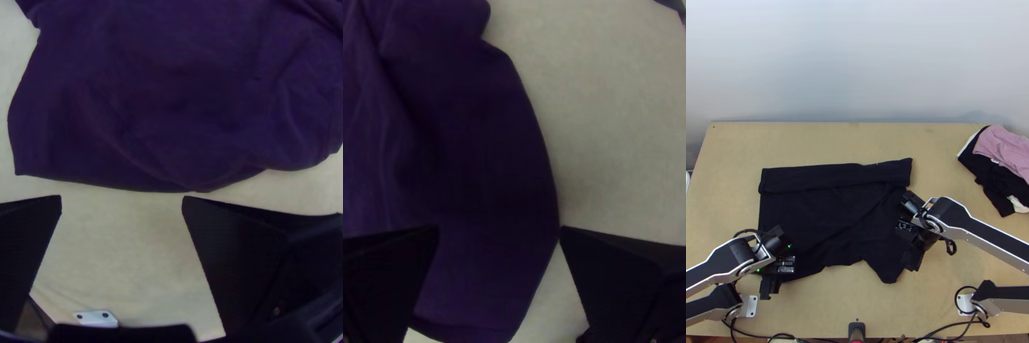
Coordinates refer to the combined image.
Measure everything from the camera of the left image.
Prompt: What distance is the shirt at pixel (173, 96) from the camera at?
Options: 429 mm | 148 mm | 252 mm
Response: 148 mm

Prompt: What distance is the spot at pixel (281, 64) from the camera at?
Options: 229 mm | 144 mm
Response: 144 mm

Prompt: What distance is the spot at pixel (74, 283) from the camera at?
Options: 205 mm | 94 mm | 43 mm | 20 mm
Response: 205 mm

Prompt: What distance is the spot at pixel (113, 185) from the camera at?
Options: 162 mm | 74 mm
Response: 162 mm

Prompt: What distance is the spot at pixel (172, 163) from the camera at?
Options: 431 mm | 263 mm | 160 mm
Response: 160 mm

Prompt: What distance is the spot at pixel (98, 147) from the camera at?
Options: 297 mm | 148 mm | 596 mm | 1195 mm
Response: 148 mm

